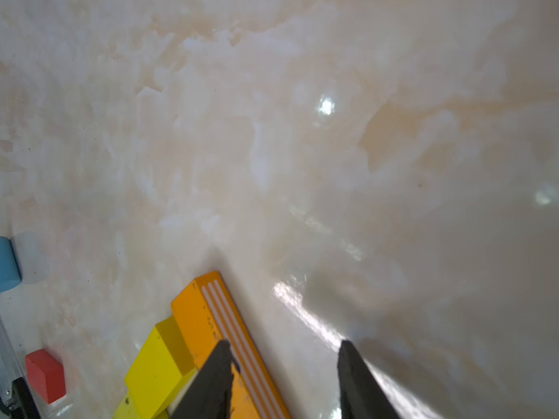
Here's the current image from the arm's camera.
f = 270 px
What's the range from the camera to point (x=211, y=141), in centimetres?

13.6

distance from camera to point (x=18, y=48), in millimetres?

276

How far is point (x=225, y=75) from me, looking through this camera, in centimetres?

12.7

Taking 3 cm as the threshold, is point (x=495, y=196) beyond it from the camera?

yes

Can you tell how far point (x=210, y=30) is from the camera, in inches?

5.1

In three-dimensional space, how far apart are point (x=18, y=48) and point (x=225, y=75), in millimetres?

291

